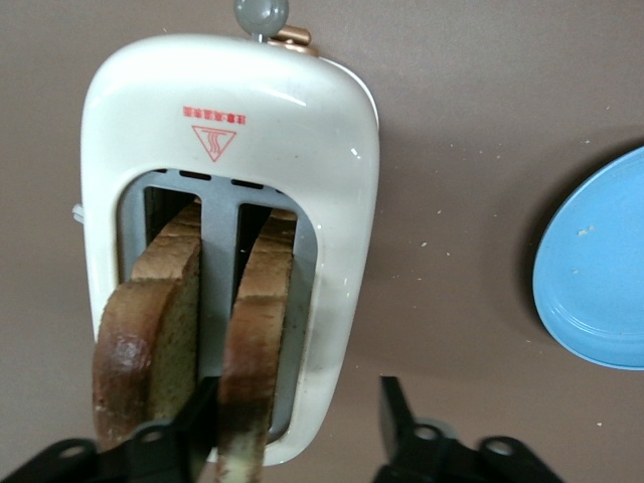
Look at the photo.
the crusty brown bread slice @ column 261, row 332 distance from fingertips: 4.4cm.
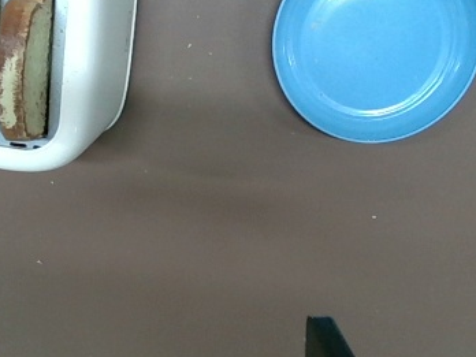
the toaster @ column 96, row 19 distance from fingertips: 27.4cm.
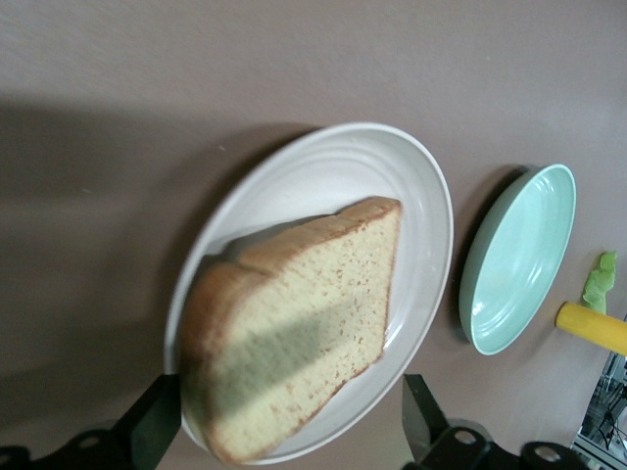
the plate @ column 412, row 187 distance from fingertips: 14.4cm.
